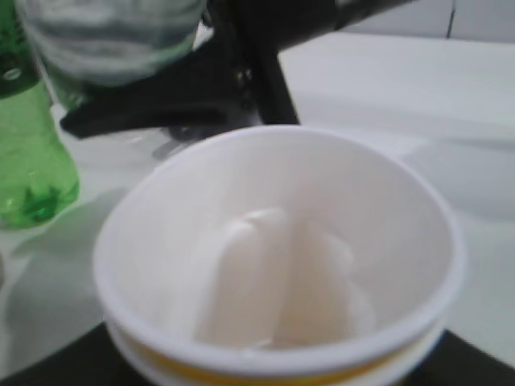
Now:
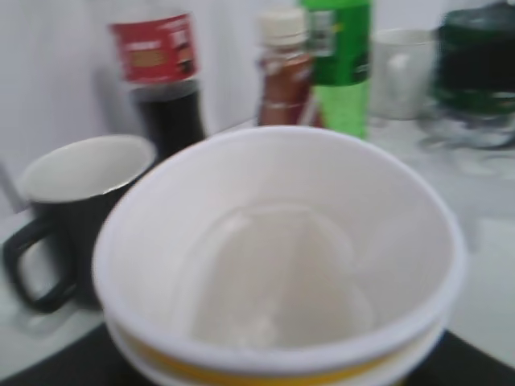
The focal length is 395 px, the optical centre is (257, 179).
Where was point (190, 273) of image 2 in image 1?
moved
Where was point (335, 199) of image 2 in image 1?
moved
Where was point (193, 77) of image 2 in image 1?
out of view
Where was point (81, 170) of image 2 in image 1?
out of view
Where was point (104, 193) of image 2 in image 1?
out of view
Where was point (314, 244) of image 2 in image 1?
moved
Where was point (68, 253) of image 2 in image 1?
out of view
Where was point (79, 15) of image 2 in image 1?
out of view
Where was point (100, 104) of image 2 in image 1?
out of view
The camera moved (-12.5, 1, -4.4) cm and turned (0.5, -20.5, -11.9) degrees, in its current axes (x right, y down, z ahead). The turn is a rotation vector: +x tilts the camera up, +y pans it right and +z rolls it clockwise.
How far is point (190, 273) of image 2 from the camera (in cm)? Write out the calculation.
In image 1: it moved, so can't triangulate
Depth ≈ 10.5 cm
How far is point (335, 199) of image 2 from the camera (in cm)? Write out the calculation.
In image 1: it moved, so can't triangulate
Depth ≈ 10.7 cm
